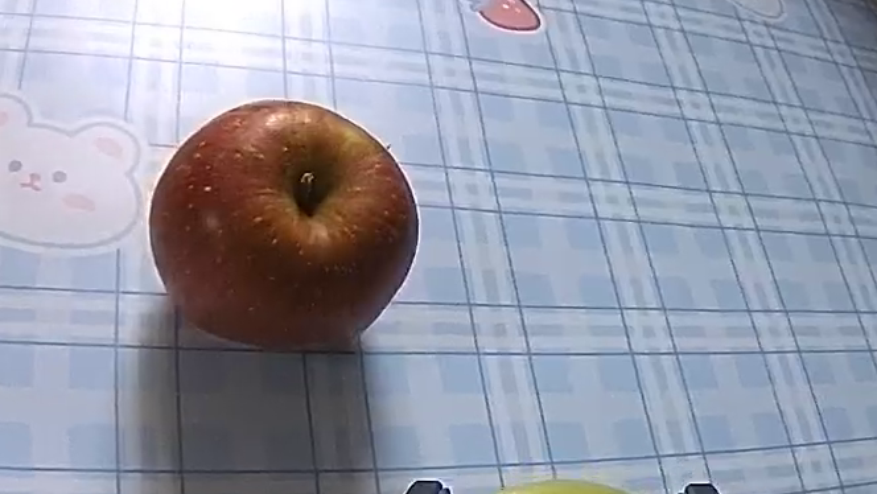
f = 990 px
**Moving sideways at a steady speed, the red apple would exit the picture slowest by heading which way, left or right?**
right

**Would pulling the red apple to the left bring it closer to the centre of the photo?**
no

